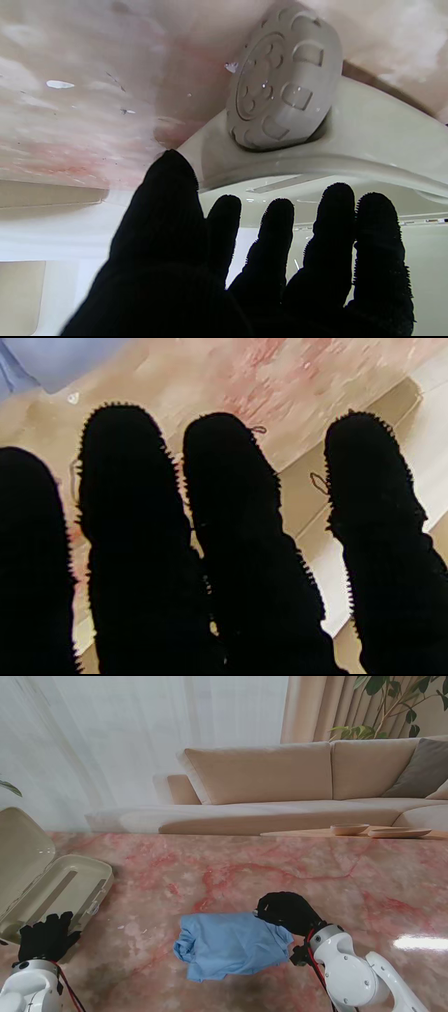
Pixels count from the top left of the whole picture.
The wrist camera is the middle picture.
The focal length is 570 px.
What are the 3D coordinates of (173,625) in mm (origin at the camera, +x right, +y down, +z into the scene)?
(-8, 20, 98)

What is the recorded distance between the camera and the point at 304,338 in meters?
0.349

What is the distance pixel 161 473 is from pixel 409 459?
1.660 ft

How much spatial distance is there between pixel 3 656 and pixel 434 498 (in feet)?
1.701

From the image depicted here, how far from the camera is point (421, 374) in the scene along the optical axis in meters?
0.620

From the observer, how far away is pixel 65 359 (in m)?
0.149

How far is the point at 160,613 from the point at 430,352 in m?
0.574

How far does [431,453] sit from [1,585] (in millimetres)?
544

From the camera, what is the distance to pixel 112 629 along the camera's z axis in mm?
101

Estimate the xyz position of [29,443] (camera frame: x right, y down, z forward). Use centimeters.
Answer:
(-8.0, -2.7, 25.1)

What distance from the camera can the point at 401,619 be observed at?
10.2 centimetres

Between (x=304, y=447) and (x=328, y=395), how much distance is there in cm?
7.4

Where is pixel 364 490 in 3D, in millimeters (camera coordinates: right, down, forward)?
(29, -3, 113)

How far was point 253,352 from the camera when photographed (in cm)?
32.0

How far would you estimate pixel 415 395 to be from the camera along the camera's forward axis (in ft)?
1.994

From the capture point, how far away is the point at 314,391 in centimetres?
43.5

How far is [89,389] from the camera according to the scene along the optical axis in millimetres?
247
